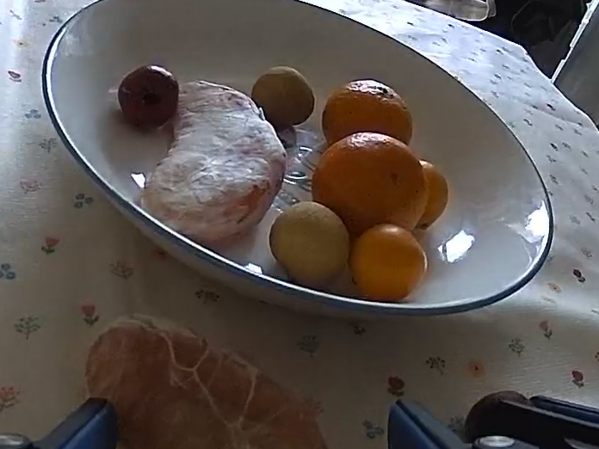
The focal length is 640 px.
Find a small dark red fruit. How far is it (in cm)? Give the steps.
Pixel: (145, 95)
Edges: (145, 66), (151, 127)
Apparent size = √((151 - 145)² + (127 - 66)²) = 61 px
Physical size ≈ 2.4 cm
Distance = focal length × physical size / apparent size = 640 × 2.4 / 61 = 25.2 cm
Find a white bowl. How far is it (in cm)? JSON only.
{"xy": [490, 242], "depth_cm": 24.1}
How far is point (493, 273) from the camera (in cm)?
21.6
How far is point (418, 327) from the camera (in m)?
0.229
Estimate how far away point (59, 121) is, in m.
0.187
